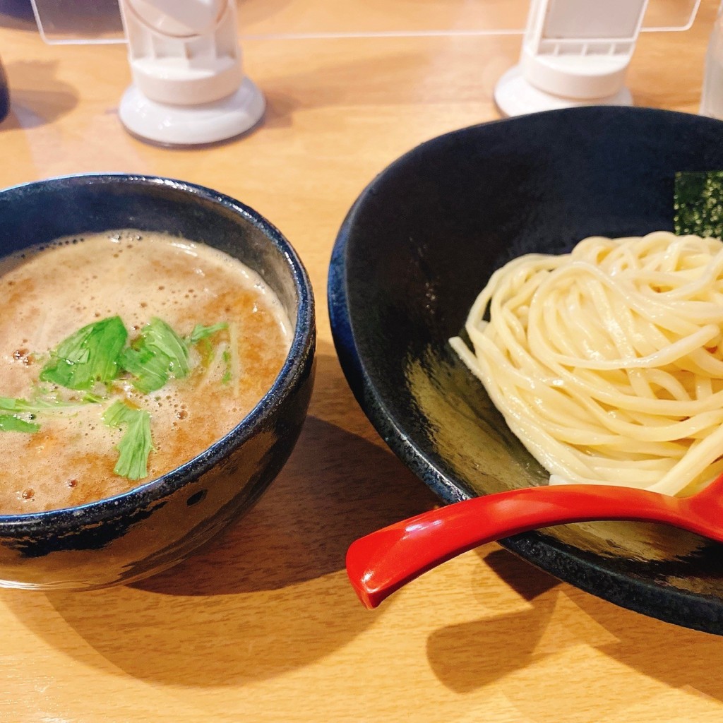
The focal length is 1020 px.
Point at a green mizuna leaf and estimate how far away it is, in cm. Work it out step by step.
Position in the image: (87, 356)
Edges: (42, 381), (125, 328)
Size in pixels = √((125 − 42)² + (381 − 328)²) = 98 px
Actual size ≈ 3.5 cm
Depth = focal length × actual size / size in pixels = 1020 × 3.5 / 98 = 36.4 cm
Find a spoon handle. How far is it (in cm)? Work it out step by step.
Position in the image: (488, 524)
Edges: (347, 565), (676, 499)
Size in pixels = √((676 − 347)² + (565 − 499)²) = 336 px
Actual size ≈ 10.6 cm
Depth = focal length × actual size / size in pixels = 1020 × 10.6 / 336 = 32.2 cm
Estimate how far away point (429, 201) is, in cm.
47.0
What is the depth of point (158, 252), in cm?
40.4
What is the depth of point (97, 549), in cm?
29.7
